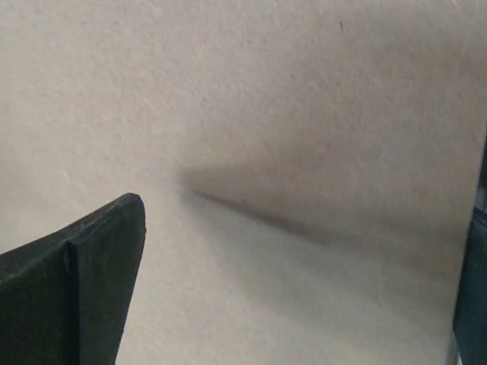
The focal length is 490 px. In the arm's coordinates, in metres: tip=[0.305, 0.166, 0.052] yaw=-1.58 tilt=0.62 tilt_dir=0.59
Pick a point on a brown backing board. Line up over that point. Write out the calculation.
Brown backing board: at (150, 37)
Spot straight below the gripper: (316, 171)
Gap right in the image ≈ -0.066 m
Gap up in the image ≈ 0.043 m
Image right, in the arm's axes = (cos(yaw), sin(yaw)) = (cos(-1.58), sin(-1.58)) = (-0.009, -1.000)
Image up, in the arm's axes = (-sin(yaw), cos(yaw)) = (1.000, -0.009)
Move = gap right × image right + gap up × image up = -0.066 × (-0.009, -1.000) + 0.043 × (1.000, -0.009) = (0.044, 0.066) m
Target = tip + move = (0.305, 0.166) + (0.044, 0.066) = (0.349, 0.232) m
Length of the move = √(0.044² + 0.066²) = 0.079 m
Lined up before moving (within 0.02 m)? 0.079 ≥ 0.02, so no
